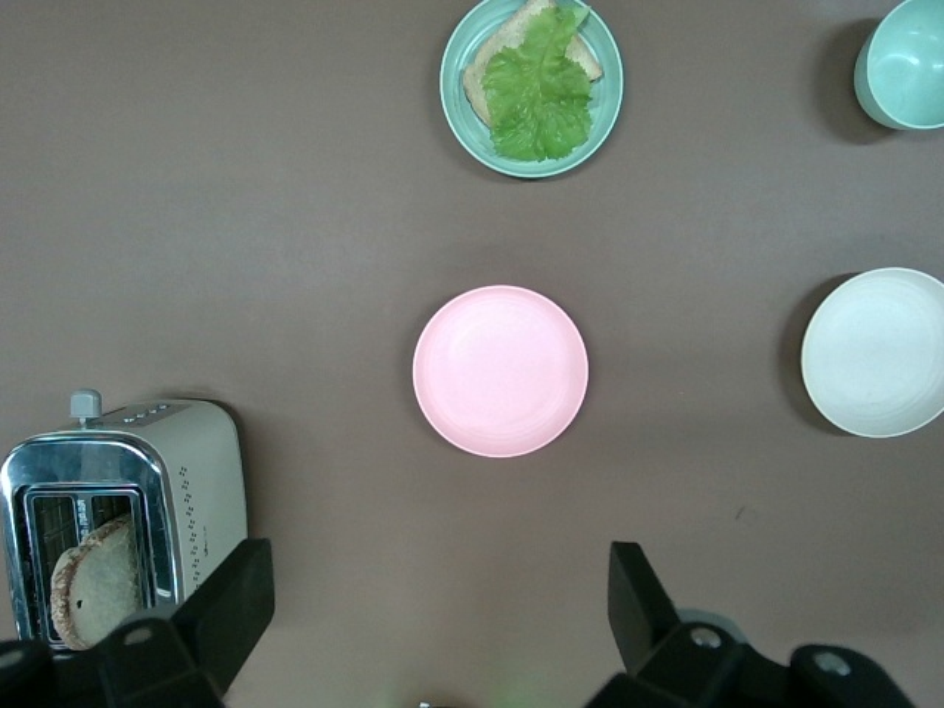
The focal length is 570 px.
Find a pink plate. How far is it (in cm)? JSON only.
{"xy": [499, 362], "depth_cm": 66.9}
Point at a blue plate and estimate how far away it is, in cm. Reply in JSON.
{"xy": [450, 80], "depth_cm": 62.2}
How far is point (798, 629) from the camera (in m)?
0.714
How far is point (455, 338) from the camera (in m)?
0.664
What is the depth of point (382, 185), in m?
0.644
